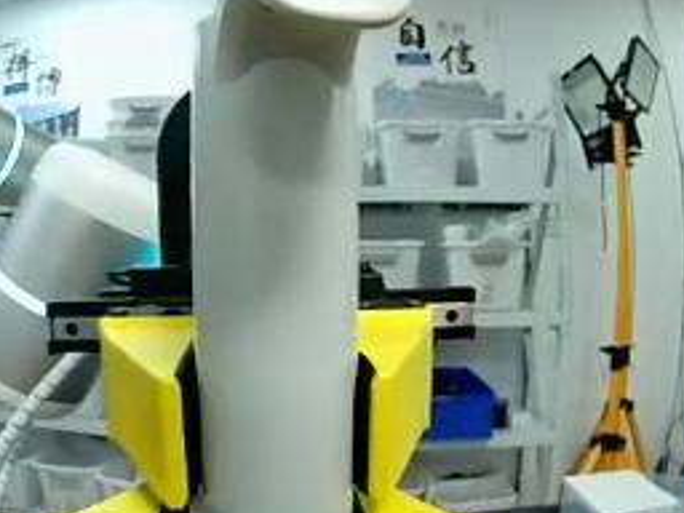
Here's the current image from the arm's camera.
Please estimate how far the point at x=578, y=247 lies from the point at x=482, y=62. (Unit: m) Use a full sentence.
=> As the crow flies, the point at x=578, y=247 to the point at x=482, y=62 is 0.92 meters.
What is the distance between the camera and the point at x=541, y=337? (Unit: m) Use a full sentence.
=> The z-distance from the camera to the point at x=541, y=337 is 2.20 meters.
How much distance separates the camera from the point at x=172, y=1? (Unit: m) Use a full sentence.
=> The point at x=172, y=1 is at a depth of 2.47 meters.
